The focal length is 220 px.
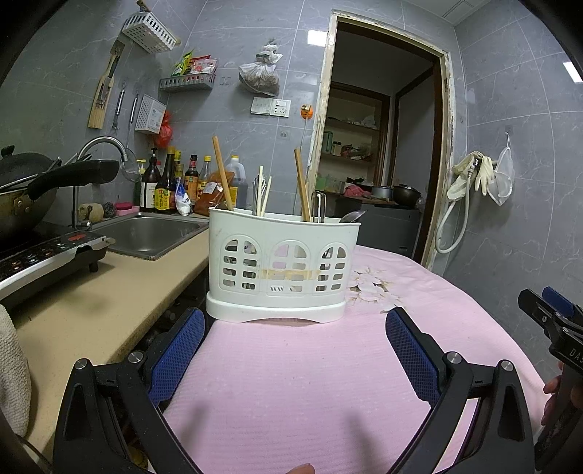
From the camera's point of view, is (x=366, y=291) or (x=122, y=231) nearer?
(x=366, y=291)

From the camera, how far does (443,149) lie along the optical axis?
0.93m

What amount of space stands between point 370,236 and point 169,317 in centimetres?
130.7

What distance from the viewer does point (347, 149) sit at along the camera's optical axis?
211.2cm

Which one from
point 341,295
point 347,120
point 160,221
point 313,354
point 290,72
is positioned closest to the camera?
point 313,354

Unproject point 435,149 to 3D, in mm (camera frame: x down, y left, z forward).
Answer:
(-545, -805, 988)

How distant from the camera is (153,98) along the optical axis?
63.4cm

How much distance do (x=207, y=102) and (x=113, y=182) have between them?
553 millimetres

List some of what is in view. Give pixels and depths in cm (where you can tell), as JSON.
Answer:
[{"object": "induction cooker", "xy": [44, 255]}, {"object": "beige counter", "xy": [91, 310]}, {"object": "sink", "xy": [149, 233], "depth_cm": 70.2}, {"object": "wok", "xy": [22, 182]}, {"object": "white slotted utensil holder", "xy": [281, 266], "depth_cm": 24.0}, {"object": "pink cloth", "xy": [292, 383], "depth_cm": 16.5}]

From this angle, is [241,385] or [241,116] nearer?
[241,385]

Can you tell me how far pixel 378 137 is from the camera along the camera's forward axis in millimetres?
2015

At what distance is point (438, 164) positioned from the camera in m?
0.97

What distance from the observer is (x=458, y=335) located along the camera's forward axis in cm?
24.8

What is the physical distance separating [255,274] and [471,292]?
1.07 m

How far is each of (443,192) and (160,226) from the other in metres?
1.31

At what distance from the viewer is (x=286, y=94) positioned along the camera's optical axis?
0.83 m

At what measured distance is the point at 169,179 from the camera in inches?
28.85

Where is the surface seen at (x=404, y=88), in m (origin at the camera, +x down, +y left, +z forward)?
(-1.510, -1.067, 1.539)
